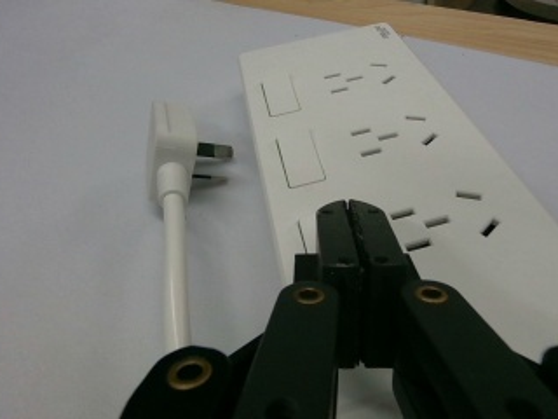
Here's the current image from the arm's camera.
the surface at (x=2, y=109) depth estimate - 26.0 cm
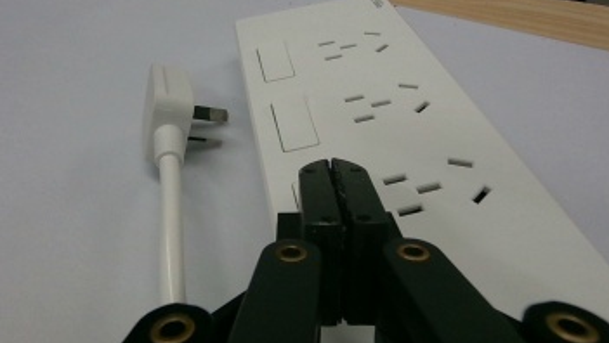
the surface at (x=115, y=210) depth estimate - 15.8 cm
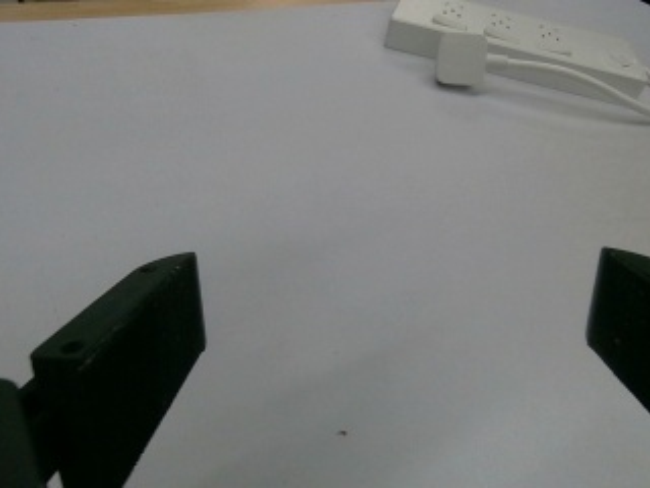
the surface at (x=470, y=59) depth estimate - 32.5 cm
